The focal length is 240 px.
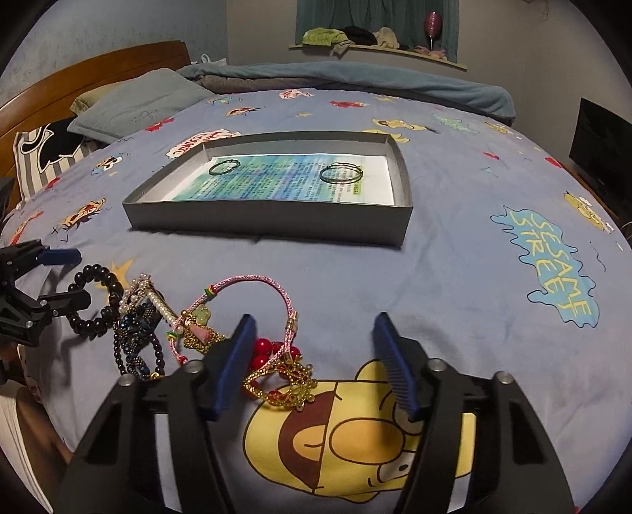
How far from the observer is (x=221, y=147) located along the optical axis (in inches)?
13.37

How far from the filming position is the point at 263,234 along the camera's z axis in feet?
0.639

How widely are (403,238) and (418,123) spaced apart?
0.504m

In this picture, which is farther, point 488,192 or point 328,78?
point 328,78

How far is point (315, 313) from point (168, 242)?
0.156 m

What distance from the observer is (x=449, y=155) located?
13.04 inches

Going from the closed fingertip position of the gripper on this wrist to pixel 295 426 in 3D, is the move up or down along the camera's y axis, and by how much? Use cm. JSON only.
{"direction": "down", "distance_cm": 4.5}

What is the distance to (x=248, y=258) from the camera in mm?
176

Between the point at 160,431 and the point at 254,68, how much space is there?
56.38 inches

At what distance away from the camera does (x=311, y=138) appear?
0.311m

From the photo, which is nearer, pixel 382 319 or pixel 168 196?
pixel 382 319

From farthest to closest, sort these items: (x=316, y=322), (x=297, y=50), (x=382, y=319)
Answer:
(x=297, y=50), (x=316, y=322), (x=382, y=319)

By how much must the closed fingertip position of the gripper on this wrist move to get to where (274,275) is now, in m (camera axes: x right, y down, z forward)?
(-0.027, -0.025, 0.032)

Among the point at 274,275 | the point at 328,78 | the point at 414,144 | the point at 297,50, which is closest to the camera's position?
the point at 274,275

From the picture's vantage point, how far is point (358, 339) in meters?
0.126

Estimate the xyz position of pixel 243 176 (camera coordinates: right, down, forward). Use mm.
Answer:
(-88, -106, 289)

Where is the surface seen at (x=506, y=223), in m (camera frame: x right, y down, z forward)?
(0.208, -0.039, 0.197)

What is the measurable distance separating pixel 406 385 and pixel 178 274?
17.1 centimetres

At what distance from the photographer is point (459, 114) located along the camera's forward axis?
0.694m

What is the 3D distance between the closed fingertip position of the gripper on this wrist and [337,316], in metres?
0.015

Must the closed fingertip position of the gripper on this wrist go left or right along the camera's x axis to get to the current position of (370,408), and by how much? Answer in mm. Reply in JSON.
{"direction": "right", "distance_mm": 28}

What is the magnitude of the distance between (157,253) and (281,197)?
13.6 cm

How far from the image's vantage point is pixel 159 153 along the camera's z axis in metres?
0.422

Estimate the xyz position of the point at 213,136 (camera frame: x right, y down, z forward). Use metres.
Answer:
(-0.216, -0.268, 0.450)

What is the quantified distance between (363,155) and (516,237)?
0.730ft

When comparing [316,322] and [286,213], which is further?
[286,213]

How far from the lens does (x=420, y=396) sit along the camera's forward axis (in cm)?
6.3
